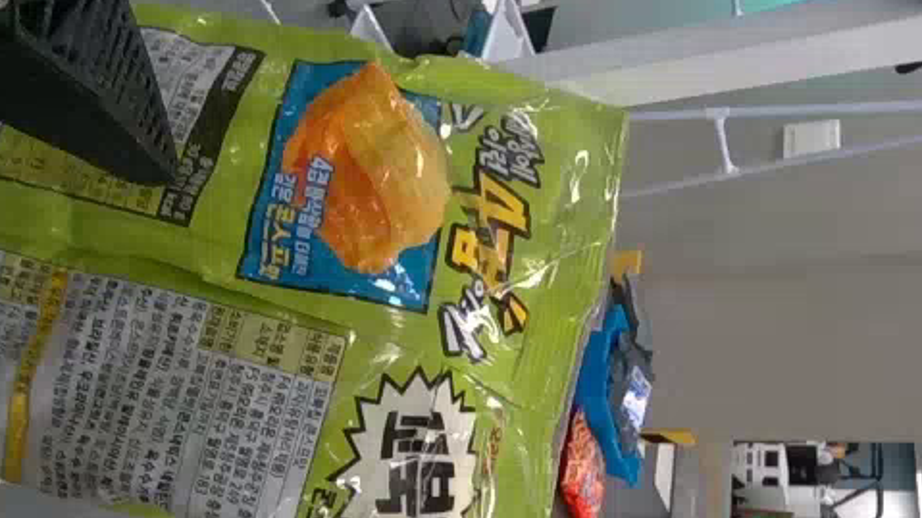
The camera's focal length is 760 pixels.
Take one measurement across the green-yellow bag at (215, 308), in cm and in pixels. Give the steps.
Real span: about 13.4 cm
Opposite edges: (173, 514), (274, 28)
Apparent span = sqrt((274 - 173)^2 + (514 - 28)^2) = 496 px
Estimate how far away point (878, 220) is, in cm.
154.4
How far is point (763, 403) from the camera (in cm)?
198.6
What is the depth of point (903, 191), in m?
1.523
